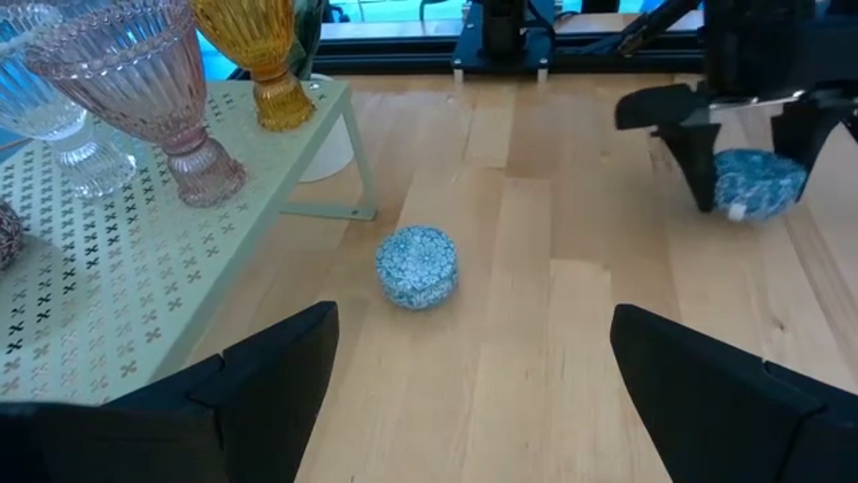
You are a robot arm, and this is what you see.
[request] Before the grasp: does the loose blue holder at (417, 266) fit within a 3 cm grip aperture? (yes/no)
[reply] No.
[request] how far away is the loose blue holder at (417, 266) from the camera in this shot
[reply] Approximately 31.9 cm.
